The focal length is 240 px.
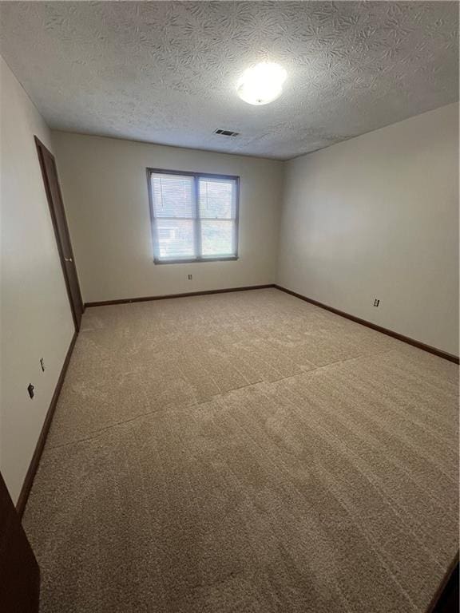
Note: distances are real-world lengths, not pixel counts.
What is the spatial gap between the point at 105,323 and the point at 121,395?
67.7 inches

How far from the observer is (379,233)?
321cm

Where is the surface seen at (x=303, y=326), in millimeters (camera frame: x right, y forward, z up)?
(1048, 3486, -292)

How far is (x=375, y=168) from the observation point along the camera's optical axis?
3.15m

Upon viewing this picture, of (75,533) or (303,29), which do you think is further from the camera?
(303,29)

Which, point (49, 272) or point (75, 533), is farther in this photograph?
point (49, 272)

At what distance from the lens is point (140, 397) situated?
2047 millimetres

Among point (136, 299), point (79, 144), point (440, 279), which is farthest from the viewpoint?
point (136, 299)

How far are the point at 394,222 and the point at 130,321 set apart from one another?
3771 mm

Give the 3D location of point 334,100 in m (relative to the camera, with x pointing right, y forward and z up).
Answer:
(0.99, 2.32, 1.96)

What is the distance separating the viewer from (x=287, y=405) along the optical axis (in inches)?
77.9

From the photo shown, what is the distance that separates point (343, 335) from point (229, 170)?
341 centimetres

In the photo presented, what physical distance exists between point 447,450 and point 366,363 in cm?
105

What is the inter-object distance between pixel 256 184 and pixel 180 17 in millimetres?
3456

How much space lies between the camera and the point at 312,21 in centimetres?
138

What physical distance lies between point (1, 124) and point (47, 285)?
120cm

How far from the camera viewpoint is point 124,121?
2.90m

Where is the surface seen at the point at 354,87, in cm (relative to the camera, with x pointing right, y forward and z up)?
(106, 208, 187)

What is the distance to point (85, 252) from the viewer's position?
12.7 feet

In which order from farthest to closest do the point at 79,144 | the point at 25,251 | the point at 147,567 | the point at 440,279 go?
the point at 79,144, the point at 440,279, the point at 25,251, the point at 147,567

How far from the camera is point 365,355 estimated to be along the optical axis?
275cm

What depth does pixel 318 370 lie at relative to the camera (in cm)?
246

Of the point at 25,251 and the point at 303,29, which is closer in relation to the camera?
the point at 303,29
